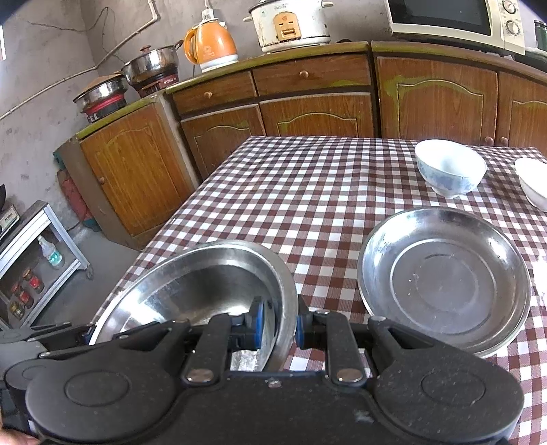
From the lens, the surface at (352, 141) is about 0.578 m away.
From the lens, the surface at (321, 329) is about 0.092 m away.
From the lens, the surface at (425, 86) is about 0.513 m away.
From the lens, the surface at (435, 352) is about 0.058 m away.
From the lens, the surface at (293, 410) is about 0.045 m away.
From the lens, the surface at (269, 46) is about 0.711 m away.
